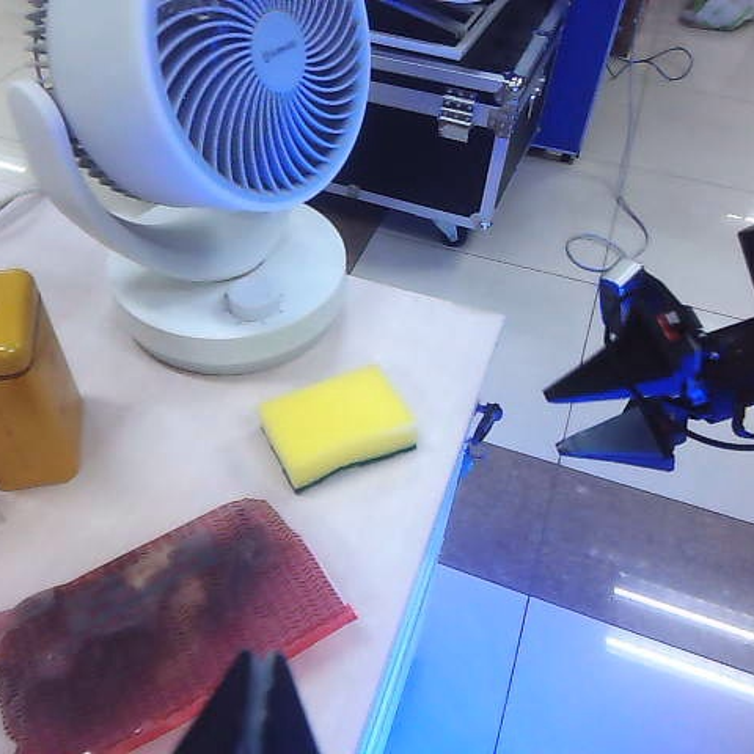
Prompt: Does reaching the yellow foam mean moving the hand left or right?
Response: right

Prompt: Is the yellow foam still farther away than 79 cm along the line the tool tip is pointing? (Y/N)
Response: N

